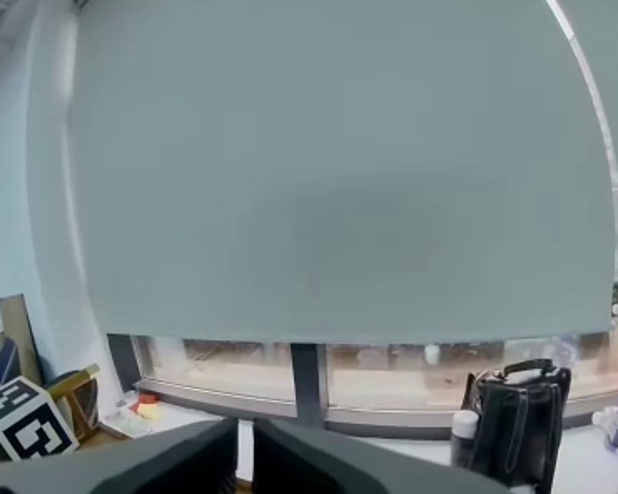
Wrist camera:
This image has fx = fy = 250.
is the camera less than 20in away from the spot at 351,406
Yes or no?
no
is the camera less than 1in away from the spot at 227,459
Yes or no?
no
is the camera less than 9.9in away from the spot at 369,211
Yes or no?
no
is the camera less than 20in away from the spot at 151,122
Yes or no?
no
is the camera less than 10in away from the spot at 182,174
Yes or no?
no
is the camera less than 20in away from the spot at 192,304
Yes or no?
no
